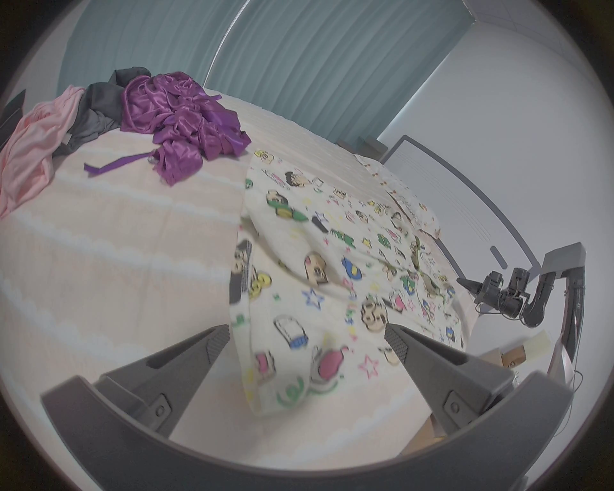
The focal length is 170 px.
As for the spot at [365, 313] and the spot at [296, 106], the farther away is the spot at [296, 106].
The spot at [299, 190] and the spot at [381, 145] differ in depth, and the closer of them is the spot at [299, 190].
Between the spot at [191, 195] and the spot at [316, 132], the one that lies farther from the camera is the spot at [316, 132].
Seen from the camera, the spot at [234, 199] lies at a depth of 203 mm.
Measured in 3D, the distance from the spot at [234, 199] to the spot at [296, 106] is 1406 mm.
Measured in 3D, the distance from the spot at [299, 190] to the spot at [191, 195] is 185 mm.
